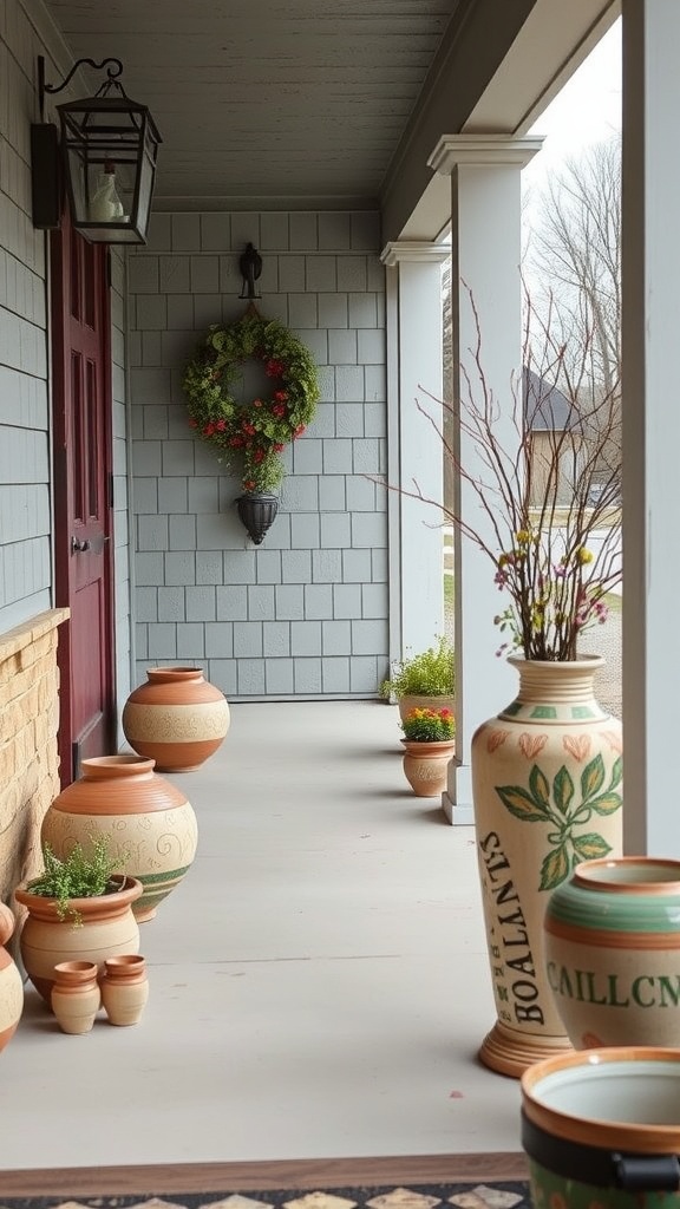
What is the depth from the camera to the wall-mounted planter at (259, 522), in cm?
849.2
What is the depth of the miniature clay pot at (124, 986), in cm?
331.8
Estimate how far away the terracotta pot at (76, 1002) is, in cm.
327.1
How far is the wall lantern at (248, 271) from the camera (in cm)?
845.3
